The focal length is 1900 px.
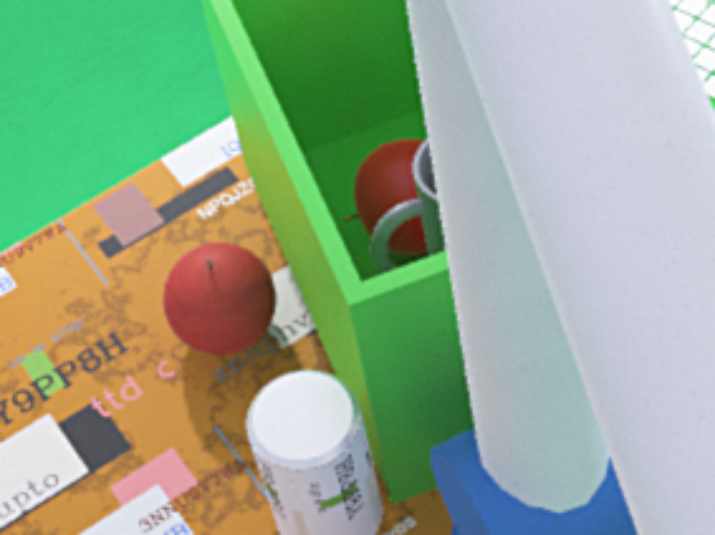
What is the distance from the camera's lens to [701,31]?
1363 mm

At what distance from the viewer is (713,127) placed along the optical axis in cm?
61.7

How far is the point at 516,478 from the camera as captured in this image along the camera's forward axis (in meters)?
1.002

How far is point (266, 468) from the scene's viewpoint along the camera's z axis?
1093mm

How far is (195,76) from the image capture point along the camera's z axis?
7.341 feet

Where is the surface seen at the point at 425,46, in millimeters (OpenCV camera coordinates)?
(27, -89, 759)

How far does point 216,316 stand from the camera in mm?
1219

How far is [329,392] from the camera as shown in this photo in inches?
43.26

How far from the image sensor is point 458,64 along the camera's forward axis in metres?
0.751

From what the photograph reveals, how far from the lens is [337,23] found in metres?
1.271
